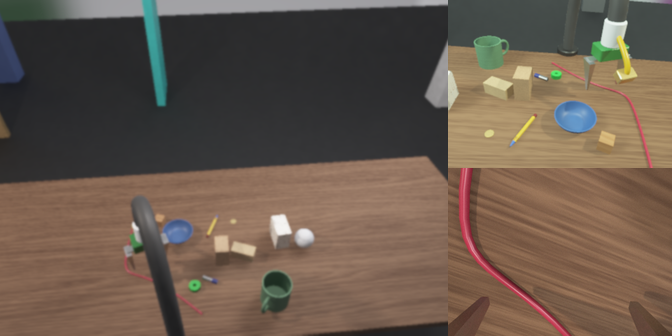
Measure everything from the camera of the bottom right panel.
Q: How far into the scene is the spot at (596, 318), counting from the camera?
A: around 151 millimetres
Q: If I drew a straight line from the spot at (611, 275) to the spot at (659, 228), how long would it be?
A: around 51 millimetres
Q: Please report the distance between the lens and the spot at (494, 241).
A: around 122 millimetres
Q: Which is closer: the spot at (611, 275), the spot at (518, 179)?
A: the spot at (518, 179)
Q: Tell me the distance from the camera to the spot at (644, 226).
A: around 112 millimetres
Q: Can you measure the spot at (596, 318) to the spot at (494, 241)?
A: around 120 millimetres
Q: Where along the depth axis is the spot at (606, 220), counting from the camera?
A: around 111 millimetres
